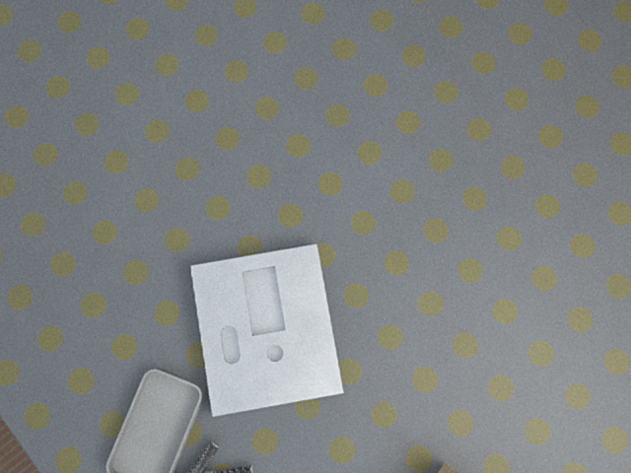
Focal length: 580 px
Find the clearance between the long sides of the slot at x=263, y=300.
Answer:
1 in
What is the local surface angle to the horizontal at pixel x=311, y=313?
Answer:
0 degrees
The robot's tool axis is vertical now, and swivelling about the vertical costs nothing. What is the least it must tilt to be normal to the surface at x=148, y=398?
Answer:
0 degrees
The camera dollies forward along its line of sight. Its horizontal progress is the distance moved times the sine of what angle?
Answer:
9 degrees
